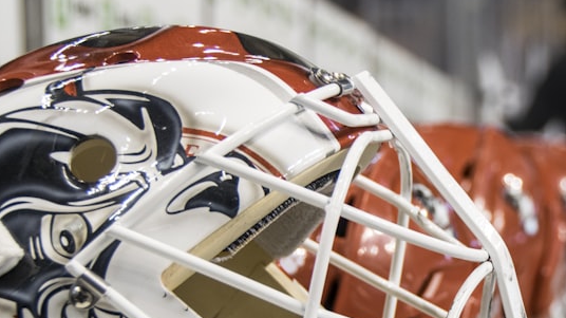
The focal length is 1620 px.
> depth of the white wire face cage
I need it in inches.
Looks like 25.1 inches.
